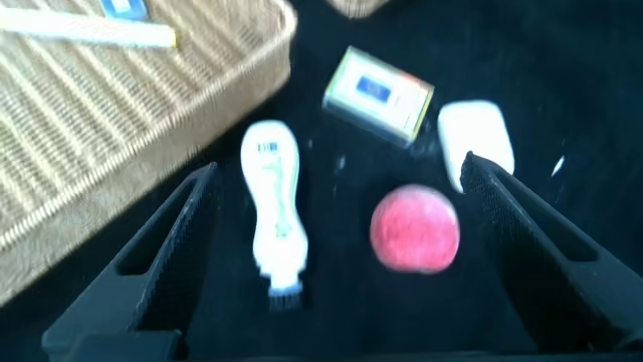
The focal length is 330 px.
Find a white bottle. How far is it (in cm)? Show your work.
Position in the image: (268, 145)
Opposite edges: (266, 120), (284, 307)
Apparent size = sqrt((284 - 266)^2 + (307 - 120)^2) = 188 px
Physical size ≈ 15.0 cm
Distance from the camera = focal length * physical size / apparent size = 330 * 15.0 / 188 = 26.3 cm
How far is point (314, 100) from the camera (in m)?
0.327
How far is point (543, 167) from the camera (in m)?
0.339
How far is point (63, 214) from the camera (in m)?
0.214
